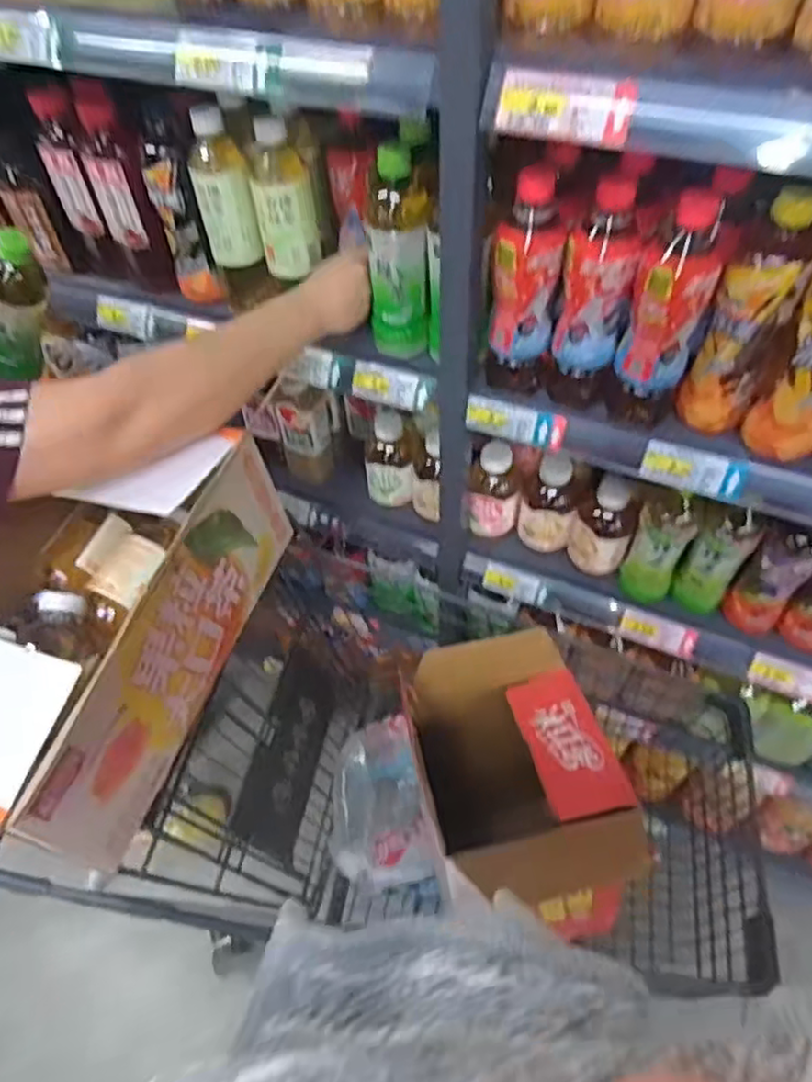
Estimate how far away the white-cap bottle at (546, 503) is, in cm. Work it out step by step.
Edge pixels: (558, 452), (539, 553)
Physical size ~ 13.6 cm
Apparent size = sqrt((558 - 539)**2 + (553 - 452)**2) = 103 px
Focal length ~ 660 px
Depth = focal length * physical size / apparent size = 660 * 13.6 / 103 = 87.1 cm
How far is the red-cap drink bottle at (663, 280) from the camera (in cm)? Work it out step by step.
Edge pixels: (714, 190), (635, 395)
Physical size ~ 19.1 cm
Apparent size = sqrt((714 - 635)**2 + (395 - 190)**2) = 220 px
Depth = focal length * physical size / apparent size = 660 * 19.1 / 220 = 57.3 cm
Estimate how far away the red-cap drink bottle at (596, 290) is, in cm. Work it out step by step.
Edge pixels: (623, 175), (563, 404)
Physical size ~ 22.1 cm
Apparent size = sqrt((623 - 563)**2 + (404 - 175)**2) = 237 px
Depth = focal length * physical size / apparent size = 660 * 22.1 / 237 = 61.5 cm
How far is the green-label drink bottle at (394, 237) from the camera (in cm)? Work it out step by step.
Edge pixels: (398, 140), (394, 357)
Physical size ~ 22.3 cm
Apparent size = sqrt((398 - 394)**2 + (357 - 140)**2) = 217 px
Depth = focal length * physical size / apparent size = 660 * 22.3 / 217 = 67.8 cm
